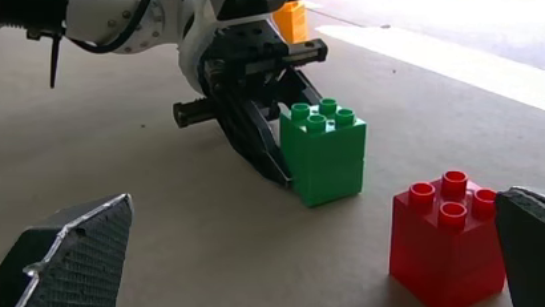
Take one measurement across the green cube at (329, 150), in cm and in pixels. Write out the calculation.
Real size ≈ 3.9 cm
Endpoints: (286, 158), (364, 144)
Size in pixels = √((364 − 286)² + (158 − 144)²) = 79 px
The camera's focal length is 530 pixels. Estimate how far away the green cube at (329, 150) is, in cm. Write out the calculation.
Depth = focal length × real size ÷ size in pixels = 530 × 3.9 ÷ 79 = 26.2 cm
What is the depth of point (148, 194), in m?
0.273
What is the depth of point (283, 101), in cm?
31.8
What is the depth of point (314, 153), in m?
0.243
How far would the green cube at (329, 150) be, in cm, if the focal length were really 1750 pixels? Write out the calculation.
Depth = focal length × real size ÷ size in pixels = 1750 × 3.9 ÷ 79 = 86.4 cm
